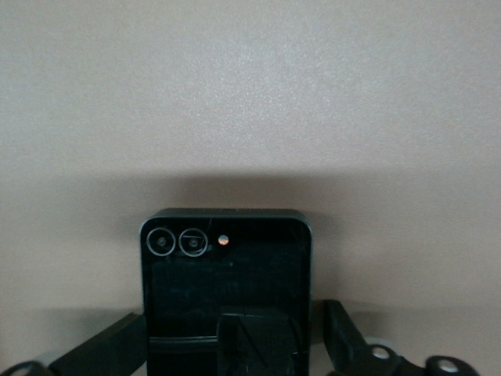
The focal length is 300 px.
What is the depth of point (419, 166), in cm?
12.9
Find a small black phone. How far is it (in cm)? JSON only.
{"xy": [227, 298], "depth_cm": 12.4}
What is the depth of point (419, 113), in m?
0.126
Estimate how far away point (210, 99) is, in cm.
12.7
